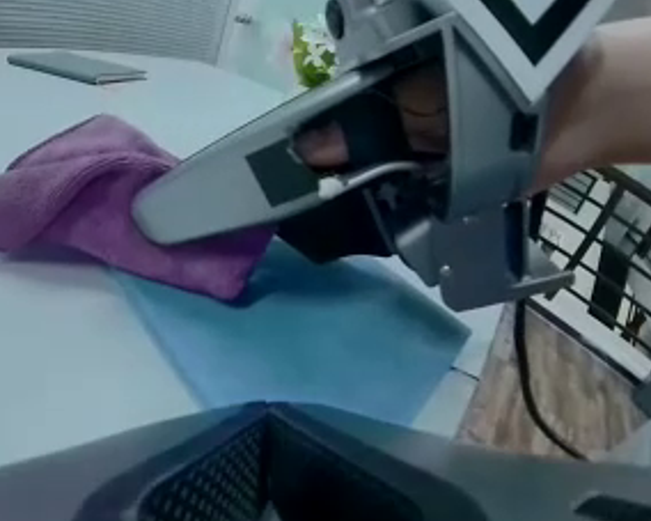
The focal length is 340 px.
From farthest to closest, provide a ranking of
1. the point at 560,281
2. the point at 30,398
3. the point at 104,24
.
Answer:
the point at 104,24, the point at 560,281, the point at 30,398

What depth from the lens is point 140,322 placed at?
135mm

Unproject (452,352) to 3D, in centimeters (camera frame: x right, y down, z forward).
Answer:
(7.2, 5.2, 19.4)

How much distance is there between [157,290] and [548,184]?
0.173 metres

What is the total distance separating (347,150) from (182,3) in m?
1.656

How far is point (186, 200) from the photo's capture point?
0.115 metres

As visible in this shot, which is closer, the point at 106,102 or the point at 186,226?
the point at 186,226

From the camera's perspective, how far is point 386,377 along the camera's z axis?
161 millimetres

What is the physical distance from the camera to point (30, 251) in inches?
5.34

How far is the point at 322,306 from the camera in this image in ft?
0.605

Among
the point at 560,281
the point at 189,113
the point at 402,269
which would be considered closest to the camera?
the point at 560,281

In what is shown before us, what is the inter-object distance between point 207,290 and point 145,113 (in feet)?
1.097

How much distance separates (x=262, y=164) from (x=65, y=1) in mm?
1447

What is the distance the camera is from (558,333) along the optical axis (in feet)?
6.522

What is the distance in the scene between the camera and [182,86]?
55.1 cm

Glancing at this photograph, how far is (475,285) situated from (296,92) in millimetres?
367

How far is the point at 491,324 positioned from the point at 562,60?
195 millimetres

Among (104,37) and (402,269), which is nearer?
(402,269)

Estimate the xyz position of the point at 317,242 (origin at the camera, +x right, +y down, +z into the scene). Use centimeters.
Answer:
(-0.4, -0.9, 17.4)

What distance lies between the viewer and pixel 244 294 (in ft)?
0.552

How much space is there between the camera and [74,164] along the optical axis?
4.58 inches

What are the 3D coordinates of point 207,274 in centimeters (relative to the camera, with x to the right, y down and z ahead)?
(-5.1, 0.7, 14.6)

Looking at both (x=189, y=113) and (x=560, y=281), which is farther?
(x=189, y=113)
